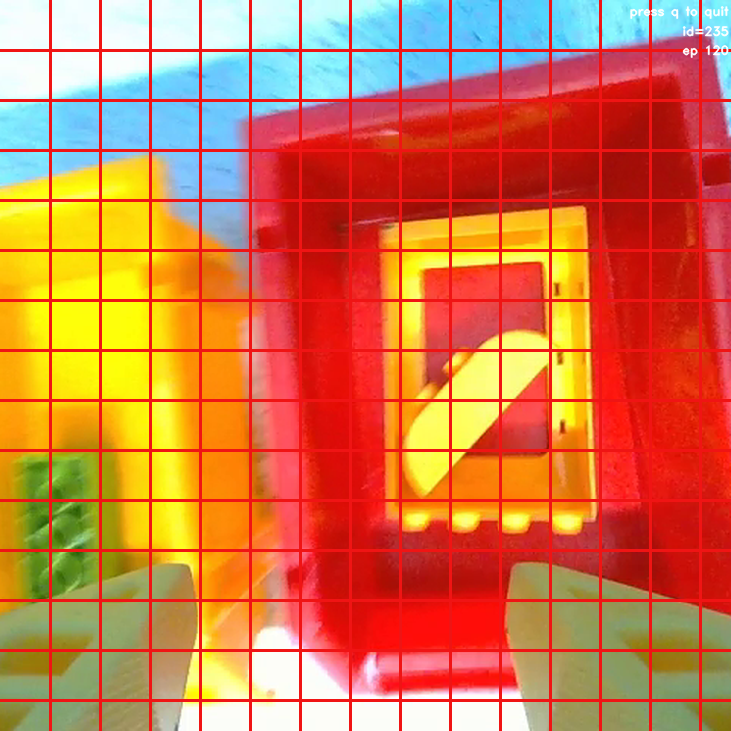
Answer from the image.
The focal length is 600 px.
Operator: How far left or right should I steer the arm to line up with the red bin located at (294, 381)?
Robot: left 0.014 m
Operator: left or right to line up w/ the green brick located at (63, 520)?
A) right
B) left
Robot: B)
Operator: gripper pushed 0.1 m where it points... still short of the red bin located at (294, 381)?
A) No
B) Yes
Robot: A)
